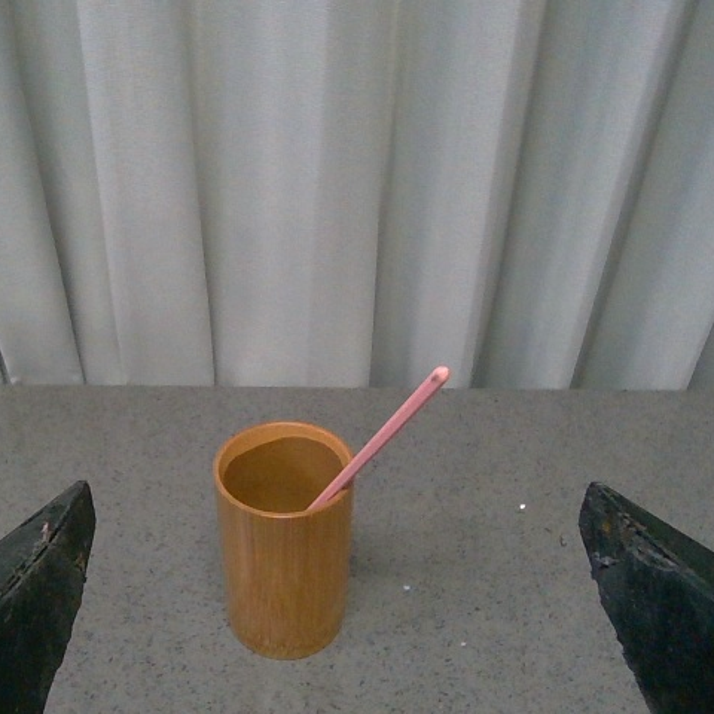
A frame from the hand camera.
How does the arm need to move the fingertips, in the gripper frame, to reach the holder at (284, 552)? Left by 0.004 m; down by 0.183 m; forward by 0.154 m.
